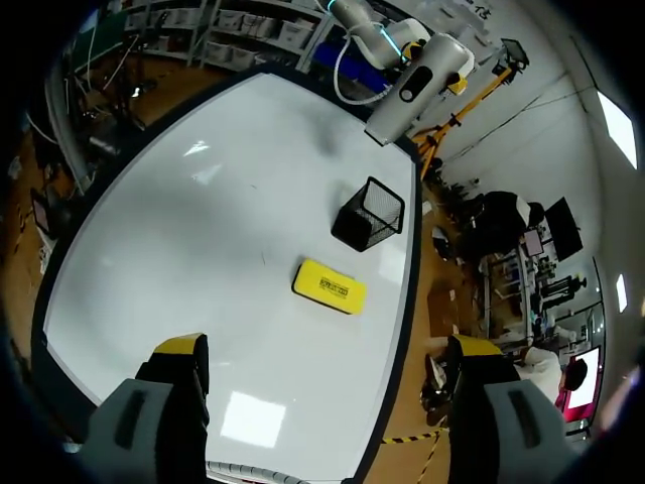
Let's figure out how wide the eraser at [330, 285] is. 5.2 centimeters.
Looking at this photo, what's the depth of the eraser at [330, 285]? 30.3 centimeters.
